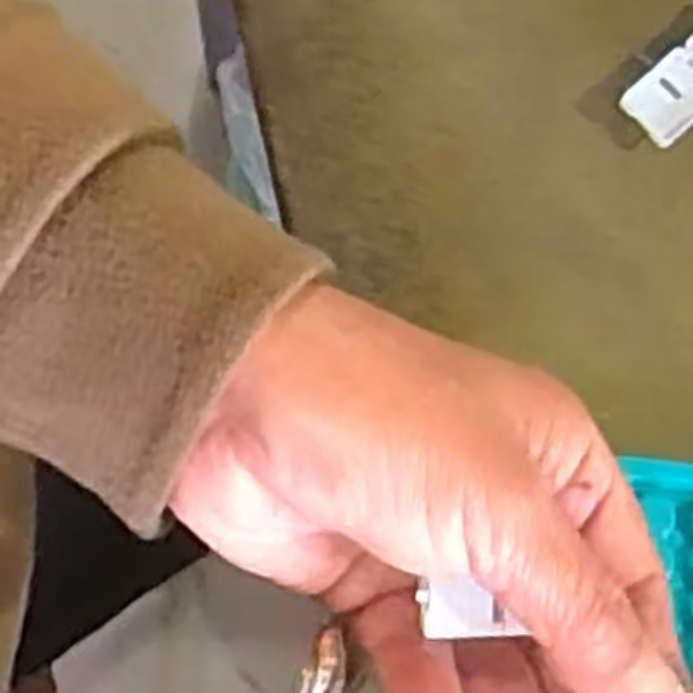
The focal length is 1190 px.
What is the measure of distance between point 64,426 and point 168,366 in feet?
0.112

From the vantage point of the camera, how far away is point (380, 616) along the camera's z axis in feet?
0.885

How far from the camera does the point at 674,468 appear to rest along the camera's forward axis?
312mm

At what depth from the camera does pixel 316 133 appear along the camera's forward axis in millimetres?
342

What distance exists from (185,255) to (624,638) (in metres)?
0.118

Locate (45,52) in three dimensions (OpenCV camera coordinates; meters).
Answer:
(-0.065, -0.063, 0.254)

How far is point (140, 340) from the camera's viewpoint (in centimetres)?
23.3

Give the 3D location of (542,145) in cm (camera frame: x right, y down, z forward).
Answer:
(5.7, -5.8, 34.3)

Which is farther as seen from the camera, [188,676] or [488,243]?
[188,676]

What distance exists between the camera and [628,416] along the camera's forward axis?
32.4cm

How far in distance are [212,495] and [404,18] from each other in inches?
6.82

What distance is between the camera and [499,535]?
9.10 inches

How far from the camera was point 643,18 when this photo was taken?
0.356 meters

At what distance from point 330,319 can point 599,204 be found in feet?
0.440

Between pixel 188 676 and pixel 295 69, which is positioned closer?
pixel 295 69

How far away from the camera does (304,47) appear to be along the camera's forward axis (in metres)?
0.347

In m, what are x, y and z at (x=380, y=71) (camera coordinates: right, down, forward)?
(0.010, -0.081, 0.347)

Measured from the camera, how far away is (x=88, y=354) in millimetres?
239

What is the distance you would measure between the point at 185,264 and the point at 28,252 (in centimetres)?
3.3
